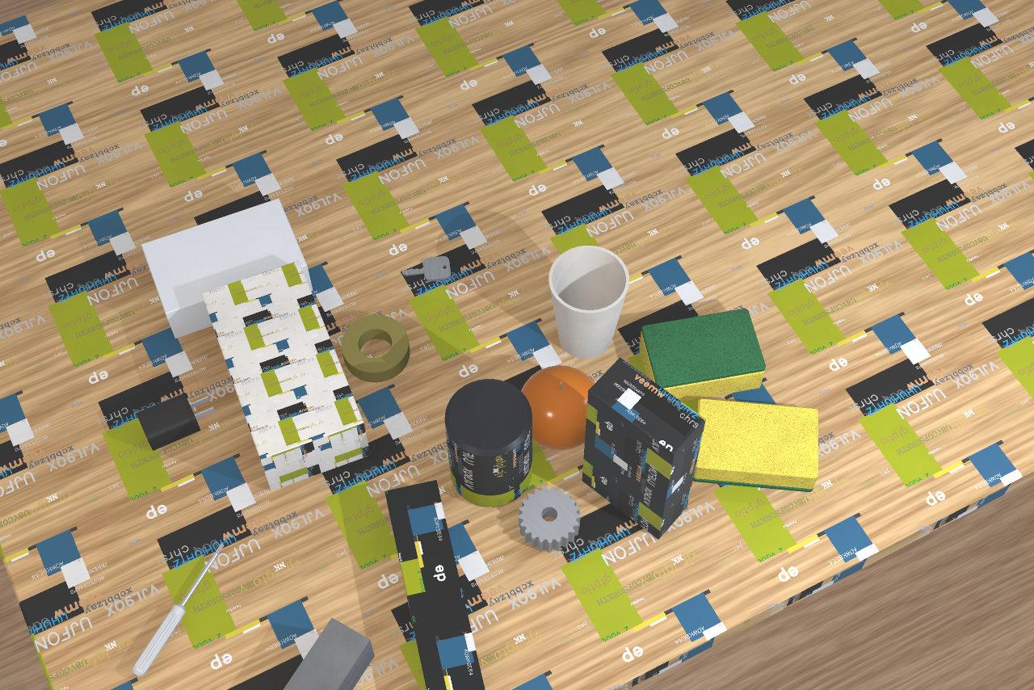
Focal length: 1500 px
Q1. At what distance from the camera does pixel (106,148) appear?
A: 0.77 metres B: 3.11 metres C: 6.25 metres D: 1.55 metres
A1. D: 1.55 metres

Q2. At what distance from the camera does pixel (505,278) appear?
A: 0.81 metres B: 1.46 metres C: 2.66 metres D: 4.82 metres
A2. B: 1.46 metres

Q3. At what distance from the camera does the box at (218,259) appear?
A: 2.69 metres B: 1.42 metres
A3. B: 1.42 metres

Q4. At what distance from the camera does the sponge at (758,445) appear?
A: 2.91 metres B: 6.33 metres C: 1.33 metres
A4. C: 1.33 metres

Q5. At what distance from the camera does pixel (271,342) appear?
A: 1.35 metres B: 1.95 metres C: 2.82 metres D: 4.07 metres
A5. A: 1.35 metres

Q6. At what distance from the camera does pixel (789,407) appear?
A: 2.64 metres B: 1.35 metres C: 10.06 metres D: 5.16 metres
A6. B: 1.35 metres

